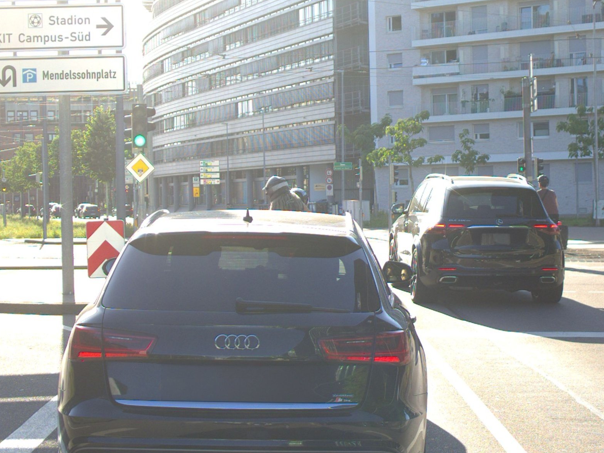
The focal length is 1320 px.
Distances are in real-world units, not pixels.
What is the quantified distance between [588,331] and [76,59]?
8.19 metres

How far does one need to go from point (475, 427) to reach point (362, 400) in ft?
9.99

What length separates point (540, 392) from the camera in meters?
10.4

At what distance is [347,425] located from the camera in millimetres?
5871

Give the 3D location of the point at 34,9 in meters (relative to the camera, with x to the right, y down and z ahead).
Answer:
(-3.76, -3.03, 18.51)

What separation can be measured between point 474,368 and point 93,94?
8.72 metres

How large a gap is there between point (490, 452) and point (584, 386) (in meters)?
3.00

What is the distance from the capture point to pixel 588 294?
19658mm

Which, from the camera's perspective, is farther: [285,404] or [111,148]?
[111,148]

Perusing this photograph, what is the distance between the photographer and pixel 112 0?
18538mm

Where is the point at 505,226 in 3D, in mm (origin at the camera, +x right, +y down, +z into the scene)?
(2593, 0, 16778)

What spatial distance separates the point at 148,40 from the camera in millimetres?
18564

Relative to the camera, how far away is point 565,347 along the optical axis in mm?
13288

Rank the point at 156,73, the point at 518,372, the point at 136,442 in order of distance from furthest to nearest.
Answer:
the point at 156,73 → the point at 518,372 → the point at 136,442

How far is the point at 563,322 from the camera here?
618 inches

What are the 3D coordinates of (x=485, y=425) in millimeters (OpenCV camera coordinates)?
(1239, 1340, 8907)

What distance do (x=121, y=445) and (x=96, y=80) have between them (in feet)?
43.1

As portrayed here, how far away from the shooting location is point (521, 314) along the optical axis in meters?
16.8

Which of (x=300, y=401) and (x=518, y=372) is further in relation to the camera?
(x=518, y=372)

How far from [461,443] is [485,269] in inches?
341

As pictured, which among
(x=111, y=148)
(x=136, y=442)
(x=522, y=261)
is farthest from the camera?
(x=111, y=148)

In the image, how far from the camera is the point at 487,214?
17.0 meters

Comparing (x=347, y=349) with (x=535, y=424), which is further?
(x=535, y=424)
